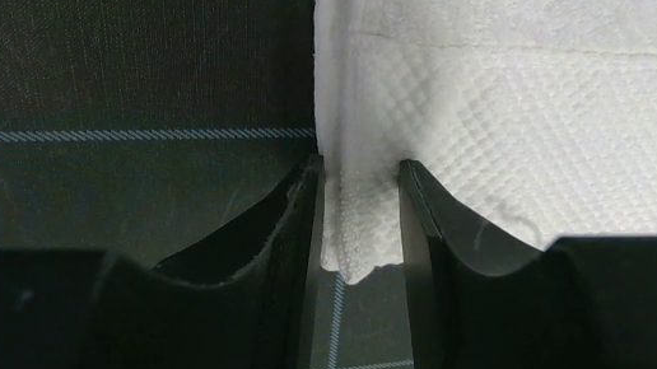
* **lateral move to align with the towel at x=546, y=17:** Right: 5.0 centimeters.
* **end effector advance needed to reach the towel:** 2.2 centimeters.
